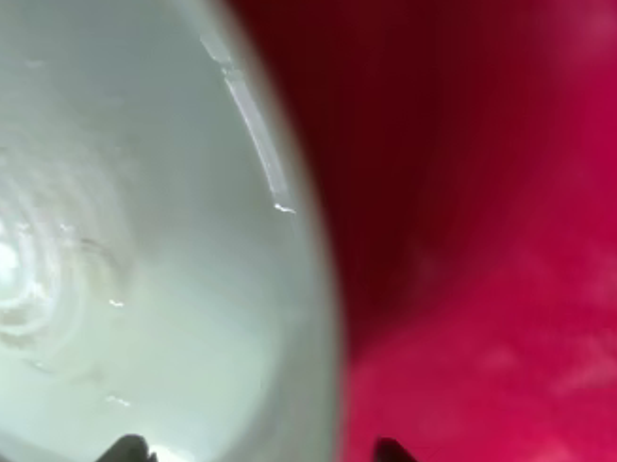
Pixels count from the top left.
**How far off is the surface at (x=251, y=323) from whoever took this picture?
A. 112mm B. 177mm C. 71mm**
A.

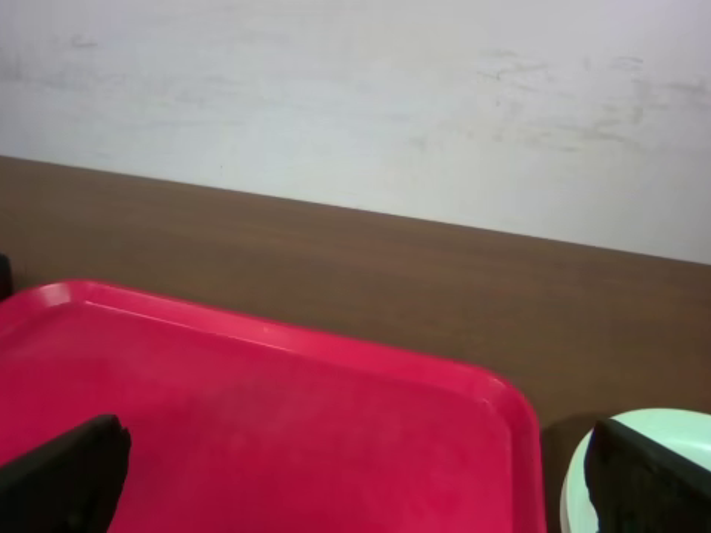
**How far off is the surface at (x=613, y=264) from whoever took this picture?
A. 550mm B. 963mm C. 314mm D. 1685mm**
A.

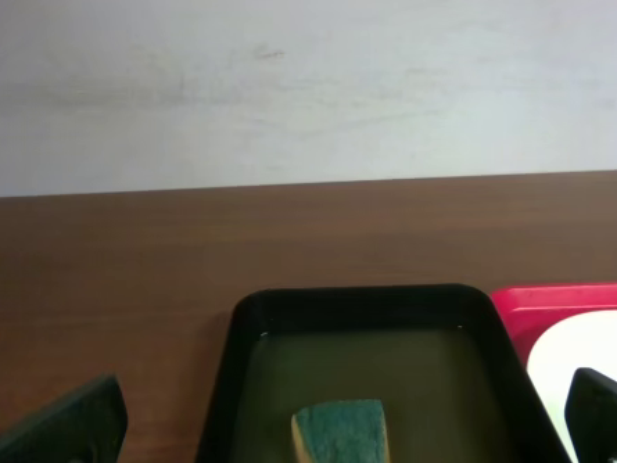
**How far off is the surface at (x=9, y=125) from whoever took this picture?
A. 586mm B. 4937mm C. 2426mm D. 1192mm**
A.

